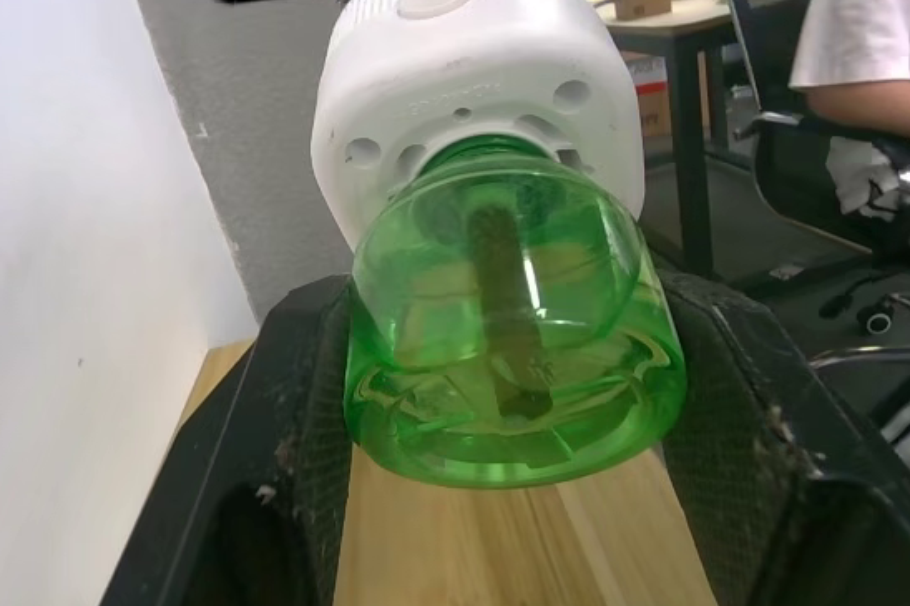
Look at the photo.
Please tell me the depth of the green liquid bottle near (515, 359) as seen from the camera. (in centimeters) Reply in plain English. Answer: I'd estimate 7.5 centimeters.
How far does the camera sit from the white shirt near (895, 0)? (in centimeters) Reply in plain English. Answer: Close to 86.4 centimeters.
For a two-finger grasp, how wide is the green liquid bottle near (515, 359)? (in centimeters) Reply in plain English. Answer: I'd put it at 3.8 centimeters.
